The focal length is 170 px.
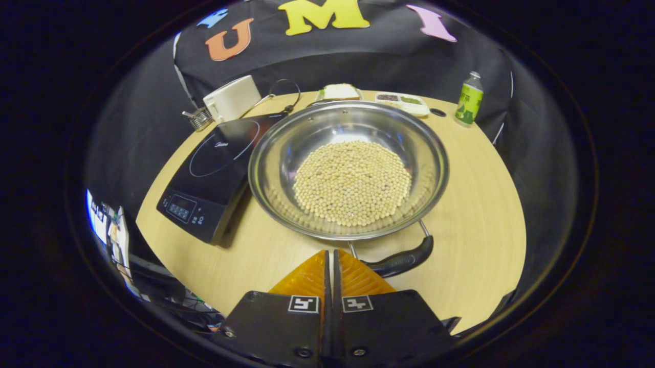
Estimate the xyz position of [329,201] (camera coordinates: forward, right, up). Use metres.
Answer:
(0.226, 0.001, -0.021)

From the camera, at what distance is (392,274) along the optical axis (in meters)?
0.127

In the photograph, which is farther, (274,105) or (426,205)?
(274,105)

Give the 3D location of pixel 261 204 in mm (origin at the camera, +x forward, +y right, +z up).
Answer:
(160, -70, -19)

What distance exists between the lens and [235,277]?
17.4cm

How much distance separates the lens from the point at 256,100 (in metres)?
0.537

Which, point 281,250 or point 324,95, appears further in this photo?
point 324,95

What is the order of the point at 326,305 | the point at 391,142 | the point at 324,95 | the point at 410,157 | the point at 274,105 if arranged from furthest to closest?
the point at 274,105 → the point at 324,95 → the point at 391,142 → the point at 410,157 → the point at 326,305

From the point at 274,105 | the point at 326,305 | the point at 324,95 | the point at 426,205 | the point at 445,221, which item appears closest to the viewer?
the point at 326,305

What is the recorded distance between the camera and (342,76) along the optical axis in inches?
21.63

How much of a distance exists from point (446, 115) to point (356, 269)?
20.70 inches

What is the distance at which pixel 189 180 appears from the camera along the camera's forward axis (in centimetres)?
23.4

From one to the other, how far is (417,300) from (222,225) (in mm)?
227

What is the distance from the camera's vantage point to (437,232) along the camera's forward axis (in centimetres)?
18.0

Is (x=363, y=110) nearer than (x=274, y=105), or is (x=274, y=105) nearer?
(x=363, y=110)

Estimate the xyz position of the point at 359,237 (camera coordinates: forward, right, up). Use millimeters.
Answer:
(135, 27, -49)

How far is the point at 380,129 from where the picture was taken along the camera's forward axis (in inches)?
11.01

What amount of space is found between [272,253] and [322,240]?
71 mm

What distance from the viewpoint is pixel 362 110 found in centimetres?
28.0

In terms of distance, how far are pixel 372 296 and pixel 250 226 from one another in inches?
8.35

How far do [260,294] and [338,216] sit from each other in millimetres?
154

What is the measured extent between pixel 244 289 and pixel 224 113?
22.14 inches

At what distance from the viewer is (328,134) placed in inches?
11.82
